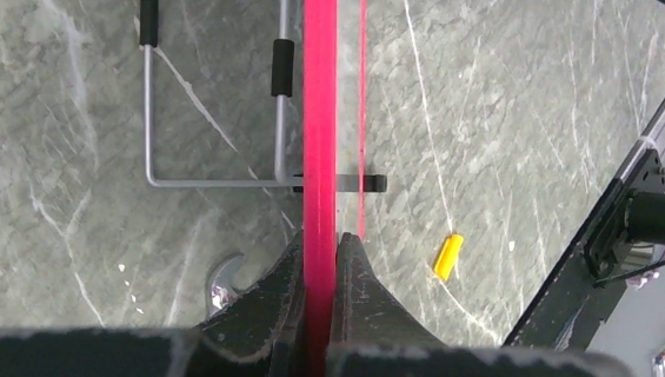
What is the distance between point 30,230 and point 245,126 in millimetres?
140

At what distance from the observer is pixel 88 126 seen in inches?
11.56

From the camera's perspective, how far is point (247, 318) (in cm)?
8.4

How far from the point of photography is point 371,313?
0.086 metres

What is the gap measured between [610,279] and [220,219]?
498mm

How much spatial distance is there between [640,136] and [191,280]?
60.4cm

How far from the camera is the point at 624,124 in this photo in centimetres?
62.1

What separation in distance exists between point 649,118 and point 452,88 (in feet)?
1.235

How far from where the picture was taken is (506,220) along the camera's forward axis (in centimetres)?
50.3

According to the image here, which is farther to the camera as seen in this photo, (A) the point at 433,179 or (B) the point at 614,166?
(B) the point at 614,166

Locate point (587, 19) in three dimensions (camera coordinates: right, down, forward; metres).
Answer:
(0.291, -0.192, 0.562)

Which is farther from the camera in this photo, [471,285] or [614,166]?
[614,166]

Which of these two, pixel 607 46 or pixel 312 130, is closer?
pixel 312 130

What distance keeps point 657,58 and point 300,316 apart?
75.0cm

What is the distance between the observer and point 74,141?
0.290 metres

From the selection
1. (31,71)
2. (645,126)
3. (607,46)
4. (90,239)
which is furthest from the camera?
(645,126)

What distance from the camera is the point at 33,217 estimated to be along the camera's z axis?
0.281 meters

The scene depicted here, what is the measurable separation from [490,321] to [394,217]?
0.553 ft

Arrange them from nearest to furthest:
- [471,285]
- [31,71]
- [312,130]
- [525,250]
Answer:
[312,130] → [31,71] → [471,285] → [525,250]

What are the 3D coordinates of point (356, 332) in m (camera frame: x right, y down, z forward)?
(0.004, 0.022, 0.078)

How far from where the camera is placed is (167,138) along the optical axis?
318 millimetres

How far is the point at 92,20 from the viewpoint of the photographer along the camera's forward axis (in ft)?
0.953

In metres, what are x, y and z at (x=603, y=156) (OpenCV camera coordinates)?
(0.326, -0.039, 0.597)
